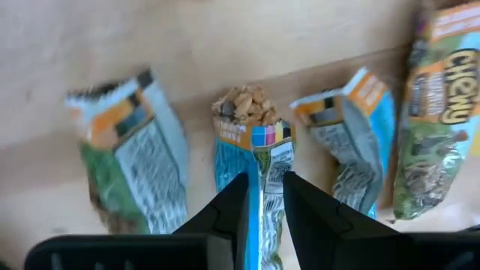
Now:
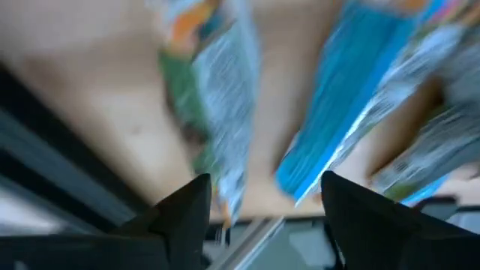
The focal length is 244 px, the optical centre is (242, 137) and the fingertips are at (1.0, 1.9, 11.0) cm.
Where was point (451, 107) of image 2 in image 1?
[345, 166]
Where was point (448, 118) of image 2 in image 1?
[346, 176]
